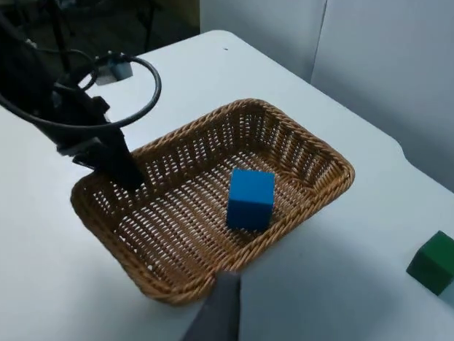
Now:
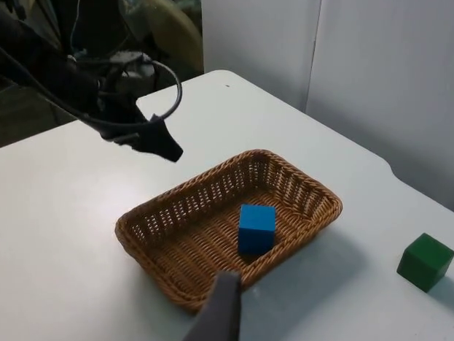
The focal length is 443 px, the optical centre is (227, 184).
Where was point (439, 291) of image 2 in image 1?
[451, 294]
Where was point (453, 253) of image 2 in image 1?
out of view
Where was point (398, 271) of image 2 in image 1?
[407, 271]
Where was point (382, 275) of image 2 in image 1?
[390, 275]
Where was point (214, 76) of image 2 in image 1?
[210, 37]
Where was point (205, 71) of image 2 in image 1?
[200, 31]
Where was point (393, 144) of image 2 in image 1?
[405, 125]
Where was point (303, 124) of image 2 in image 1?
[308, 98]
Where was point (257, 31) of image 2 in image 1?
out of view
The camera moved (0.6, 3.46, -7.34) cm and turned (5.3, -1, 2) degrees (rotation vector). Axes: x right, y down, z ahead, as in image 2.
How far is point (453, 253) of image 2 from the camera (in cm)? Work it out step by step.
Same point in image 1: out of view, so can't triangulate
Estimated depth ≈ 61.9 cm
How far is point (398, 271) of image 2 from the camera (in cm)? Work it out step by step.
Same point in image 1: (407, 271)
Lens distortion: small
Corrected for the turn = (407, 271) rotated by (-5.3, 1, -2) degrees = (424, 309)
Disparity in y = 309 − 271 = 38 px
Pixels from centre = 309 − 184 = 125 px
Depth = (focal length × move down − pixels from centre × move ahead) / disparity = (443 × 3.46 − 125 × (-7.34)) / 38 = (1532.78 − (-917.5)) / 38 = 2450.28 / 38 = 64.5 cm
